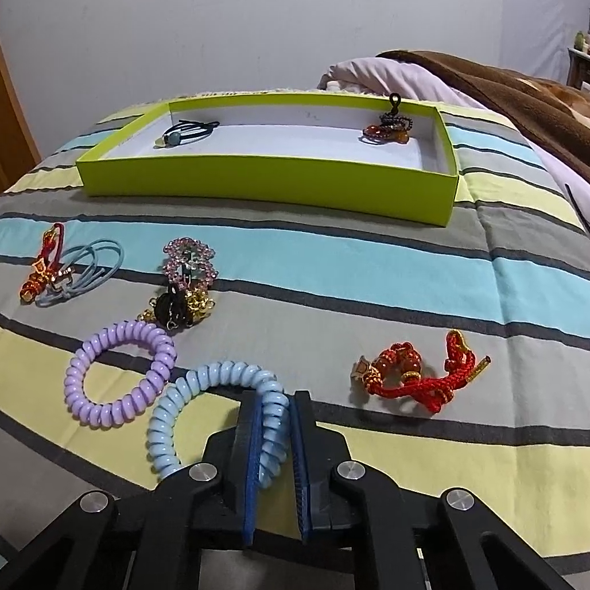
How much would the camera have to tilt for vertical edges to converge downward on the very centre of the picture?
43 deg
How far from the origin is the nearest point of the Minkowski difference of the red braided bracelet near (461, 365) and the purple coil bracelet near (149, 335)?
7.2 centimeters
